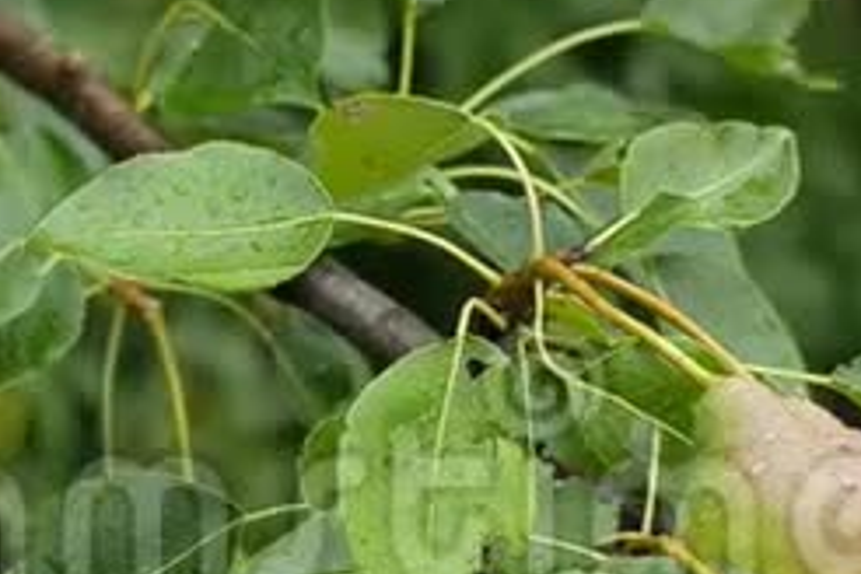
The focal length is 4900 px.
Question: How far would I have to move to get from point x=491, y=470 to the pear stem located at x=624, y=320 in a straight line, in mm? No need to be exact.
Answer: 46

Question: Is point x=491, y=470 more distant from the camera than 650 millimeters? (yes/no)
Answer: yes

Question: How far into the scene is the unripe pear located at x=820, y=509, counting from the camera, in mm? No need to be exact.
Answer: 904

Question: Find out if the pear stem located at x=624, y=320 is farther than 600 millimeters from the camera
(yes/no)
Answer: yes

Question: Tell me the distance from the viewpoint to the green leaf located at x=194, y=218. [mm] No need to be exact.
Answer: 966

